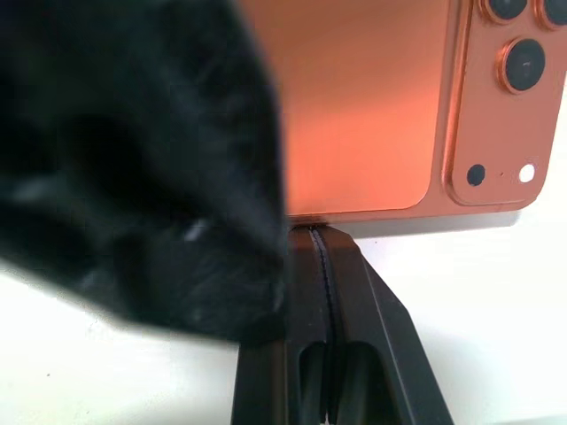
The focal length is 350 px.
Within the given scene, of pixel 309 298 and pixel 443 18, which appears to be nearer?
pixel 309 298

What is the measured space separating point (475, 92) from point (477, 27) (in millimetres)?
17

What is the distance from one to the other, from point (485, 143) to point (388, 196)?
35mm

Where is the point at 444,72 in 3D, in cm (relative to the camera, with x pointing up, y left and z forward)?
(3.8, -4.5, 9.4)

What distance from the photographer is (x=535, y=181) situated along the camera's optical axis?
0.360 ft

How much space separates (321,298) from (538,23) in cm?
9.8

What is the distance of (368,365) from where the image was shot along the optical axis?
56mm

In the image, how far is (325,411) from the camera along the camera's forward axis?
2.47 inches

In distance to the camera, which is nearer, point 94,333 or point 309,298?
point 309,298

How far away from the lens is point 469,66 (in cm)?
9.5

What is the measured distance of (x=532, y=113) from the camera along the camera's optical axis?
4.00 inches

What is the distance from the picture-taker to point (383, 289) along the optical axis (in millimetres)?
67

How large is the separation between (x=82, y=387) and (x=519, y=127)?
152 millimetres

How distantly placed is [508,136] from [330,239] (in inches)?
2.67

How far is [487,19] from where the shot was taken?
9.2 centimetres

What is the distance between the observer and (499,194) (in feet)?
0.355

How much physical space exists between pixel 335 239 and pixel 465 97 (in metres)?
0.058

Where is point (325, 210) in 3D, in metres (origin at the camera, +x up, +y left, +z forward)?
(0.001, -0.012, 0.089)

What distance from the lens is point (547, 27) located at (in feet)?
0.313

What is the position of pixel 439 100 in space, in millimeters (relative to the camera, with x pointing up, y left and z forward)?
(31, -44, 95)
